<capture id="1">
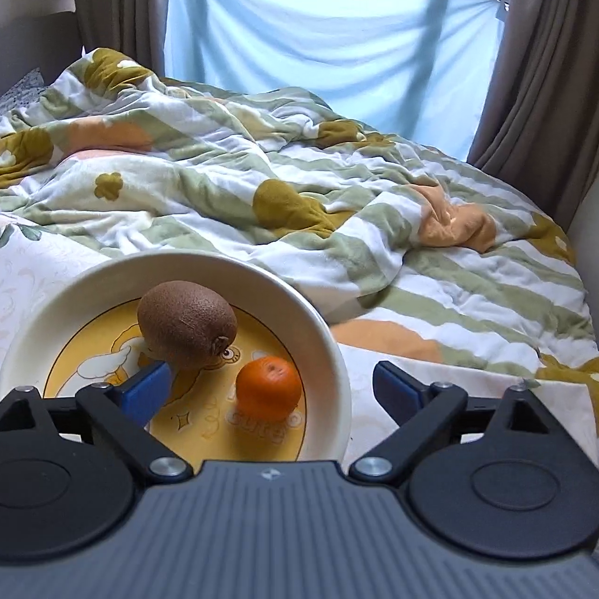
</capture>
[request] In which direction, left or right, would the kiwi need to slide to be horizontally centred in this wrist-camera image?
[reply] right
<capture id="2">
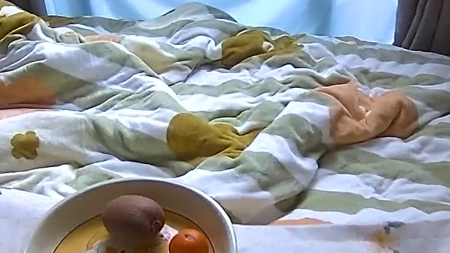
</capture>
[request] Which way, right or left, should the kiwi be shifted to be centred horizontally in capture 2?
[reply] right
